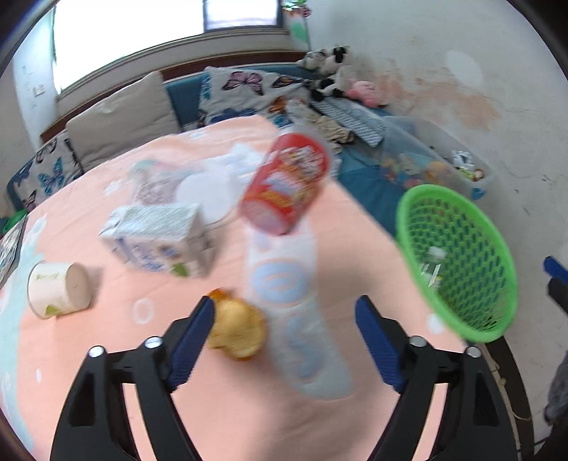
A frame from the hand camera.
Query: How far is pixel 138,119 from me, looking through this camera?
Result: 0.742 metres or so.
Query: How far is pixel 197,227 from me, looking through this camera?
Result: 0.180 metres or so.
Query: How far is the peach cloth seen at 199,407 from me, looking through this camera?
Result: 0.130 metres or so.
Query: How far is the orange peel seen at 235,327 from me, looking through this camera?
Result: 0.158 metres or so.
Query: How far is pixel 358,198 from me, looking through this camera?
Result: 0.722 metres or so.
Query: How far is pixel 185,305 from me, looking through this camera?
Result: 0.187 metres or so.
